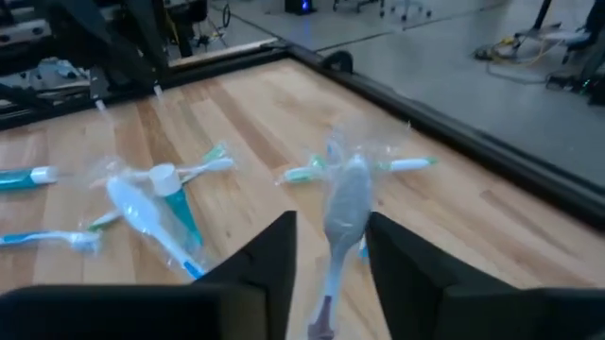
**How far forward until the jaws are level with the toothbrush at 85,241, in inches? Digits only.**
6.7

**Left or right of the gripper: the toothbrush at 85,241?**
left

